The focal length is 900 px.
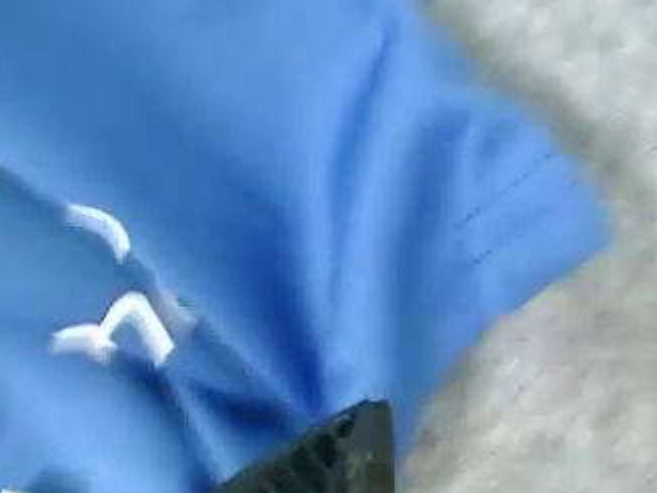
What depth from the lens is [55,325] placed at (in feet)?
0.57

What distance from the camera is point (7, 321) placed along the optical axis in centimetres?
17.5

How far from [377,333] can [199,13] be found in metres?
0.06

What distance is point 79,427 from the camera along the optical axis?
0.18 meters

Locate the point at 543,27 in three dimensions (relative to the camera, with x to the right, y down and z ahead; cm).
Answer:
(3.7, -3.8, 15.6)

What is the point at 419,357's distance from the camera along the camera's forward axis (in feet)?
0.56

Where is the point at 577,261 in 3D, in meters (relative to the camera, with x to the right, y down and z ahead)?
(0.047, 0.003, 0.168)

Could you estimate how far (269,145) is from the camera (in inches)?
6.60

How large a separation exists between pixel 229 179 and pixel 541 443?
0.08m

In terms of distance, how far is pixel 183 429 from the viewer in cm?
17.9

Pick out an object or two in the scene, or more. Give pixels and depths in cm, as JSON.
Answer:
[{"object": "blue shirt", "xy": [97, 143], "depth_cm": 16.8}]

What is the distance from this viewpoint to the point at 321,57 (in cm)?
16.1

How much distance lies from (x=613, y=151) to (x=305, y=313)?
0.07 m

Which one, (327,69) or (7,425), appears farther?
(7,425)

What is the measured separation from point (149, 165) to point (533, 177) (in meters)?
0.07

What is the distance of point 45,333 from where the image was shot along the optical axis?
0.17m
